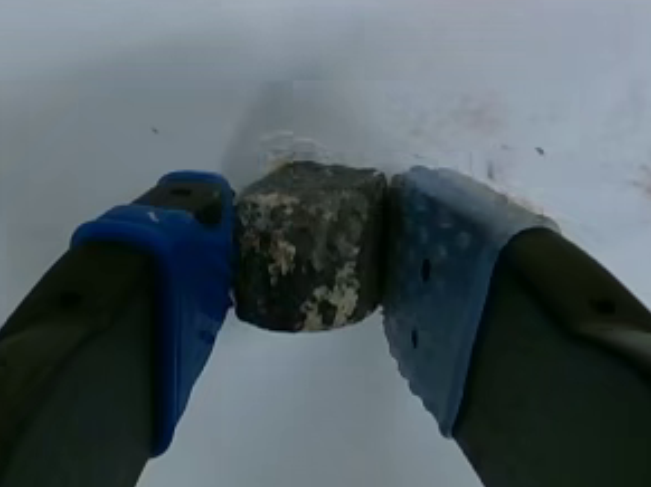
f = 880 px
> The spot at [634, 126]: more than 5 centimeters from the lens or not? Answer in JSON.
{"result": true}
> Determine the distance from the spot at [182, 197] to the spot at [16, 369]. Give it in centimeters. Answer in JSON.
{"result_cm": 4.1}
> What's the z-distance of the spot at [182, 197] from the camera? Give it in centimeters. Answer in JSON.
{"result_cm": 12.0}
> Please tell me the depth of the spot at [90, 255] as seen from the camera. Give it in centimeters. Answer in JSON.
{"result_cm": 10.7}
> Need to know if the spot at [16, 369] is further from the camera than the spot at [233, 244]. Answer in JSON.
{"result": false}
> Straight-line distance, the spot at [200, 177] to the spot at [406, 313]? Give it in centimeters. Answer in JSON.
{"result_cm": 3.7}
> Estimate the true distance between the spot at [90, 255] and the spot at [233, 244]. Give it in centimeters. Answer in JSON.
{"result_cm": 2.5}
